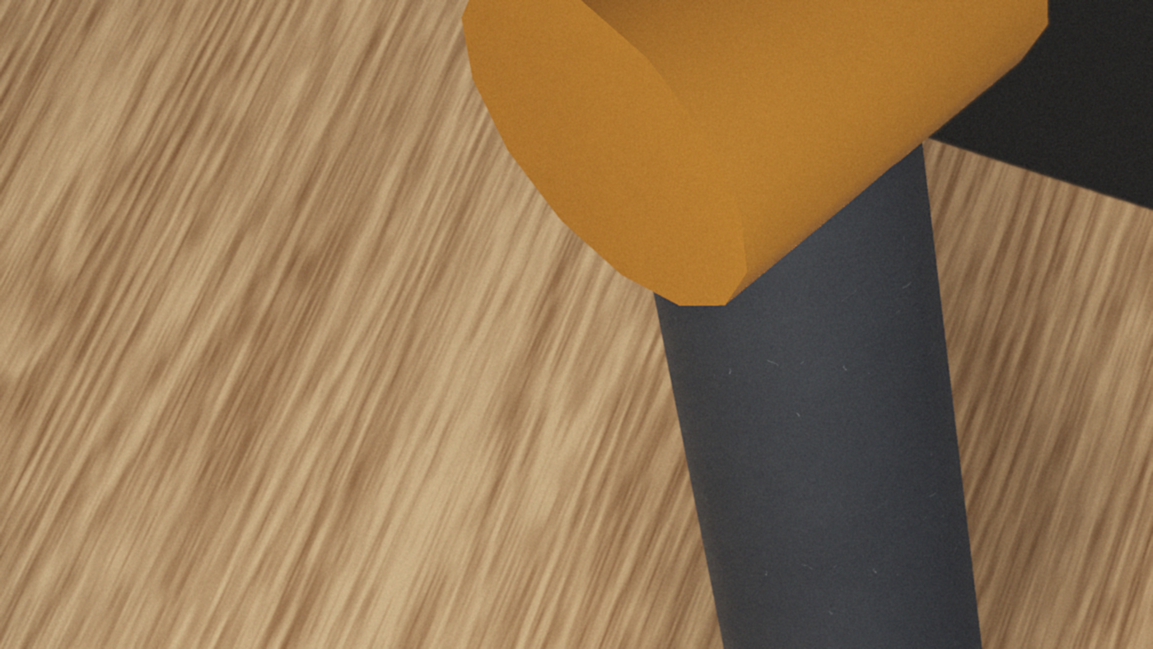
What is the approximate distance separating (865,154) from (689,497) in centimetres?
50.2

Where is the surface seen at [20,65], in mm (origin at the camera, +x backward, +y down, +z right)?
(-1438, -95, -203)

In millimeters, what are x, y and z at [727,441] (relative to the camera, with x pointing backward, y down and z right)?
(-957, 28, 37)

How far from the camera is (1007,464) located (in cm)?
137.1

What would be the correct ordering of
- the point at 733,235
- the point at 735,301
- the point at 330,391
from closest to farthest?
the point at 733,235, the point at 735,301, the point at 330,391

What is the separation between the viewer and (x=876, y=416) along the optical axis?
945mm

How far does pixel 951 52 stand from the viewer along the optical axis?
870mm

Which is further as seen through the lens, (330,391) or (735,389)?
(330,391)

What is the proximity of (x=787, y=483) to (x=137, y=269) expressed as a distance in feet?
1.594

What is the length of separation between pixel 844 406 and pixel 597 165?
10.0 cm

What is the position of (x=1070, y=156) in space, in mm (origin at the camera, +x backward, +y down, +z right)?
(-2553, -109, 320)

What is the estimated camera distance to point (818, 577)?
3.234ft

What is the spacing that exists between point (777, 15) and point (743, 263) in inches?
2.17

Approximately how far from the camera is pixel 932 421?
3.167 feet

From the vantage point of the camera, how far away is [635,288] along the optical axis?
1.401 metres

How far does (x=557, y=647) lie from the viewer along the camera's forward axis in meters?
1.326

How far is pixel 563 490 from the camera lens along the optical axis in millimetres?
1358

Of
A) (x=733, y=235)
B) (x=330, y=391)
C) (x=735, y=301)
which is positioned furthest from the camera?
(x=330, y=391)

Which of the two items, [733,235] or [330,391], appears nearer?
[733,235]

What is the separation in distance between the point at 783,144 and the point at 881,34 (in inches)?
1.35

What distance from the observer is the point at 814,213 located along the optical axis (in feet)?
2.837

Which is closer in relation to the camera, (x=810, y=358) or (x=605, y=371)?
(x=810, y=358)

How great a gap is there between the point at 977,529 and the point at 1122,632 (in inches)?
2.41
